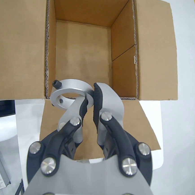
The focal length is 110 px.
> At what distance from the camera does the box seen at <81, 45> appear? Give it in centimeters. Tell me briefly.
Roughly 39.7 centimeters from the viewpoint.
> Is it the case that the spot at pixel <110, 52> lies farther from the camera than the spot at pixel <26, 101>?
yes
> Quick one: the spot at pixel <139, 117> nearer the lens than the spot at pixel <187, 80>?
yes
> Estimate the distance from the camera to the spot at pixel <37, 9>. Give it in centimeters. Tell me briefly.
Close to 21.0 centimeters.
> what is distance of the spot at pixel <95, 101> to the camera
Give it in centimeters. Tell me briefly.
About 11.2 centimeters.
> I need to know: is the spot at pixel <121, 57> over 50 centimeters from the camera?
no
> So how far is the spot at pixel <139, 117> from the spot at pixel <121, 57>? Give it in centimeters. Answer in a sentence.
They're about 21.7 centimeters apart.
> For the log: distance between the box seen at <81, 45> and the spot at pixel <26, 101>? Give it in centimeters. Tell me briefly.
28.4 centimeters
